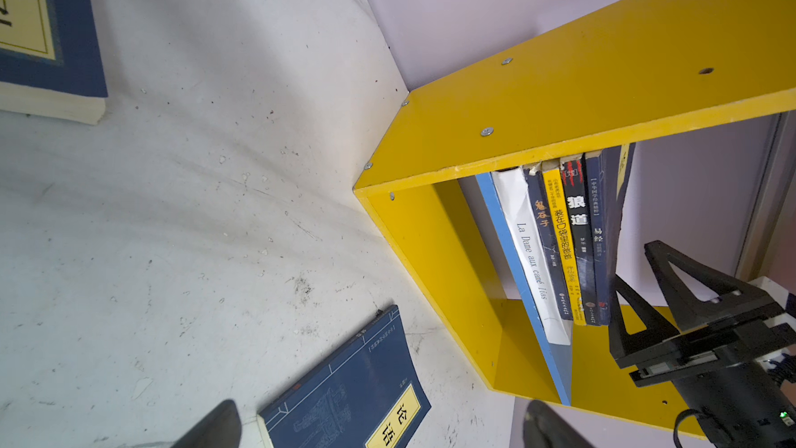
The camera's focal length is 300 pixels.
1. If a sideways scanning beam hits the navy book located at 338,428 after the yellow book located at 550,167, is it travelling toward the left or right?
Left.
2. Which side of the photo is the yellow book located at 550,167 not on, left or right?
Left.
